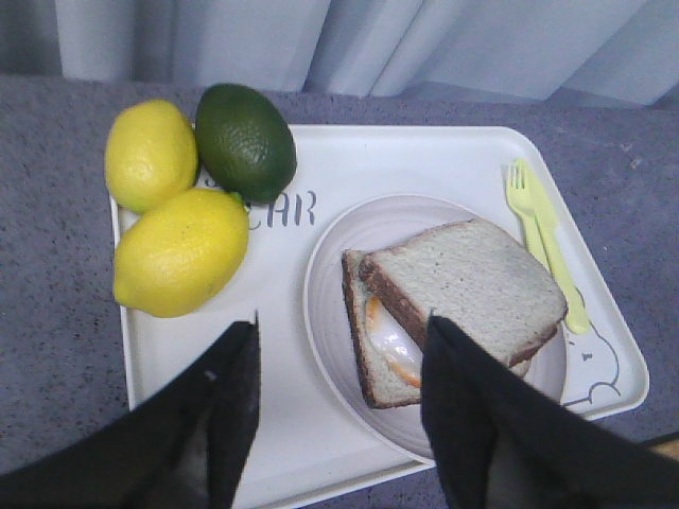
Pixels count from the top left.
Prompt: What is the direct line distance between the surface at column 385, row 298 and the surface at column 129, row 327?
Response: Somewhere around 15.2 centimeters.

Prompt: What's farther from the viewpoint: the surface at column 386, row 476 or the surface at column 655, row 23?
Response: That would be the surface at column 655, row 23.

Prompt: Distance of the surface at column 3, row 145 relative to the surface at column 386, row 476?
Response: Roughly 31.3 centimeters.

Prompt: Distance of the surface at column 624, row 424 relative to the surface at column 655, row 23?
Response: roughly 38.2 centimeters

